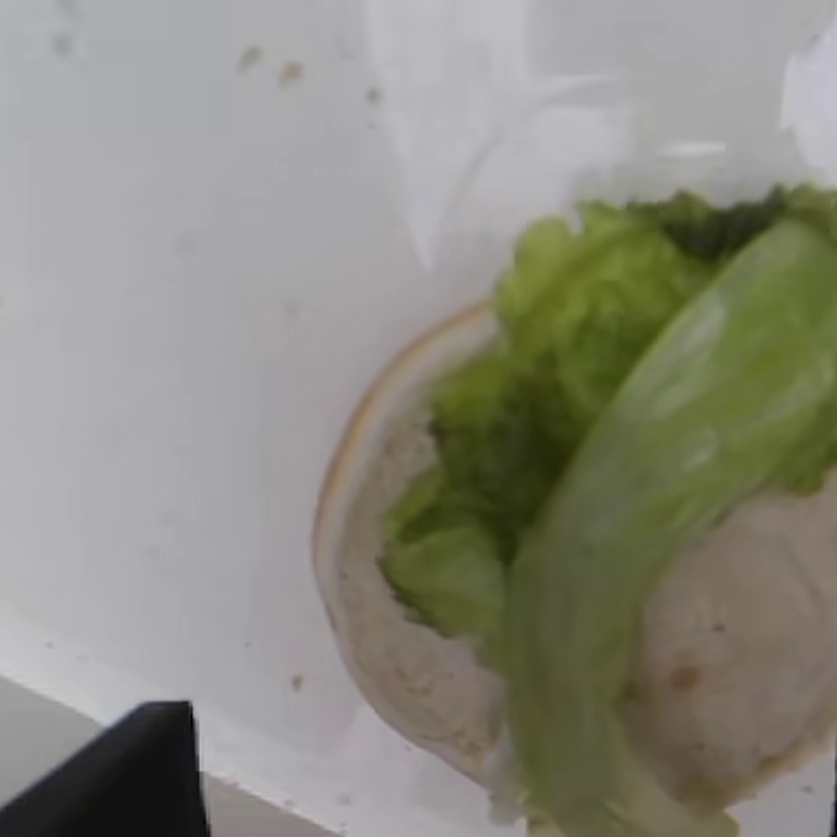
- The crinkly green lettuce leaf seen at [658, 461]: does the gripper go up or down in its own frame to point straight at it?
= up
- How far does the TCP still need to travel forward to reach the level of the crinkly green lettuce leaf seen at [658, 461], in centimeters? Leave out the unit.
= 3.1
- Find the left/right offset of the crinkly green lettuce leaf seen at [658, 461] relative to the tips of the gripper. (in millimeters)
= 18 to the right
